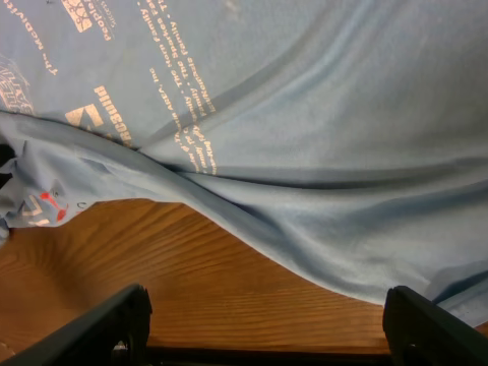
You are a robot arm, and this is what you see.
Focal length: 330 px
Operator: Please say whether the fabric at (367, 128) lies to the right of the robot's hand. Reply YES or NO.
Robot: YES
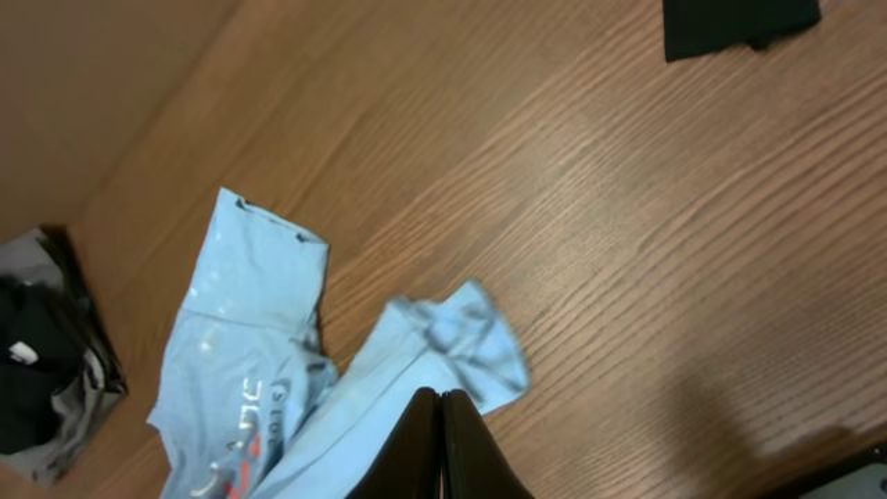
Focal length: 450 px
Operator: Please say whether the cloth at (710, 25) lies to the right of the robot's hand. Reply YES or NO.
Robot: YES
